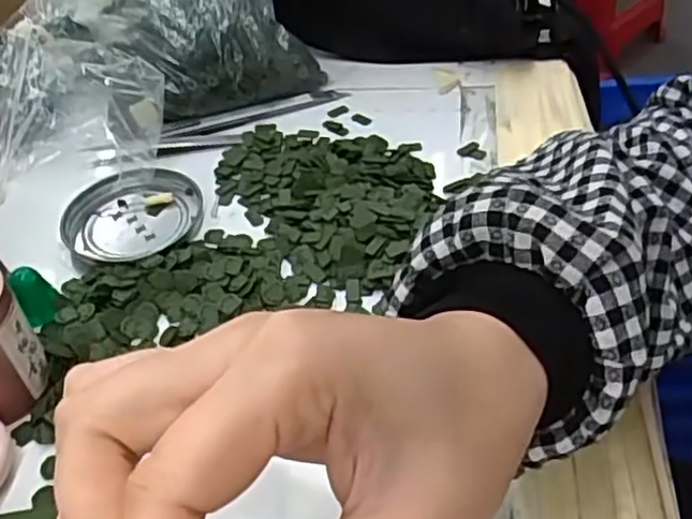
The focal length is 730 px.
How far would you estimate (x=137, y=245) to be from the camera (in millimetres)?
414

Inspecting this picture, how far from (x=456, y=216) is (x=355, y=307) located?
14.1 cm

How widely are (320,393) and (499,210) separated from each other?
3.78 inches

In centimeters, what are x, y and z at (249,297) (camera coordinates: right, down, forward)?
(-4.9, 1.9, 36.9)

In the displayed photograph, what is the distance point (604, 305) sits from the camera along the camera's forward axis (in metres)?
0.213

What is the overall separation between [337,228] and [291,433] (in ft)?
0.793

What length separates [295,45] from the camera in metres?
0.505

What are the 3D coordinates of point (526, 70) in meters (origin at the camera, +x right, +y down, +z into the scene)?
(0.125, -0.132, 0.510)

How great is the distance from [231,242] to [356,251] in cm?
7.7

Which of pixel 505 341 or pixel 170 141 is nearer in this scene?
pixel 505 341

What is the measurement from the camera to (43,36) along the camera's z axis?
497 mm

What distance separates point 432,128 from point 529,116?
6.1cm

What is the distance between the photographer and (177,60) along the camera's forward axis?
0.467m

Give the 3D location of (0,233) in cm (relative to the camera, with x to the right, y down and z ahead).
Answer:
(-22.8, -1.7, 48.3)

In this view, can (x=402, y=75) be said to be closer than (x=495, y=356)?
No

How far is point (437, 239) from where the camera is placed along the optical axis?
237 mm

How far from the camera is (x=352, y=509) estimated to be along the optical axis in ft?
0.557

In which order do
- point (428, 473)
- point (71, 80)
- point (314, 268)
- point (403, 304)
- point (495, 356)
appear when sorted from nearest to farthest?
point (428, 473)
point (495, 356)
point (403, 304)
point (314, 268)
point (71, 80)

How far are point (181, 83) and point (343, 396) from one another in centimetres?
35.5

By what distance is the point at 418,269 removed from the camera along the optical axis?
24.1 cm

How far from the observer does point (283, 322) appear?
165 millimetres

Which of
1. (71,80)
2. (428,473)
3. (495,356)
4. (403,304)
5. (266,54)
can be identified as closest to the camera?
(428,473)
